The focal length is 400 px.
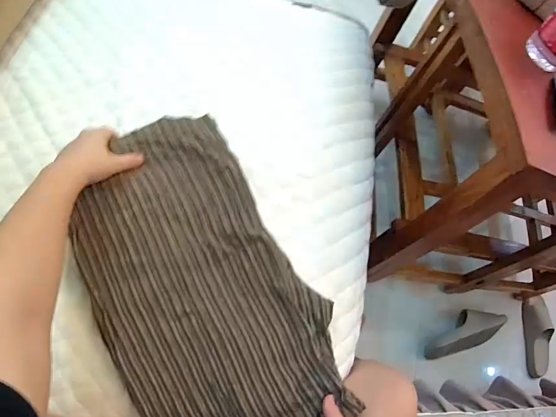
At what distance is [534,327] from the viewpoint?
3.454ft

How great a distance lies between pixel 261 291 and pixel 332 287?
0.11m

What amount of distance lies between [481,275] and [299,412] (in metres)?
0.79

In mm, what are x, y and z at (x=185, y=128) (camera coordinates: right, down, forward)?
(-126, -112, 540)

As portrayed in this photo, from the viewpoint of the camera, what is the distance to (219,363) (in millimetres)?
457

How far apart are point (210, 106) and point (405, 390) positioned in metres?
0.50

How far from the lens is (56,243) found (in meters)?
0.32

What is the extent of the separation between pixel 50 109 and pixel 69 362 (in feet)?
1.25

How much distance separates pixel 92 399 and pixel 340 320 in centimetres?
35.4

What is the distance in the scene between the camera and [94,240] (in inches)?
17.93

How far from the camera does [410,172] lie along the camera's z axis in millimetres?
858

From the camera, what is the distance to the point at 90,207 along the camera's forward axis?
46.0cm

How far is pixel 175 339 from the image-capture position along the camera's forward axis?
0.46 metres

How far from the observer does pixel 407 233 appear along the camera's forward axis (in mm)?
760

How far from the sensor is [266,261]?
50.3cm

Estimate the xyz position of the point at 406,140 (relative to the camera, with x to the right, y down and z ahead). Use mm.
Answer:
(297, -159, 884)

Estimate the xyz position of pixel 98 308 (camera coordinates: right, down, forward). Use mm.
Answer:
(-216, 120, 439)
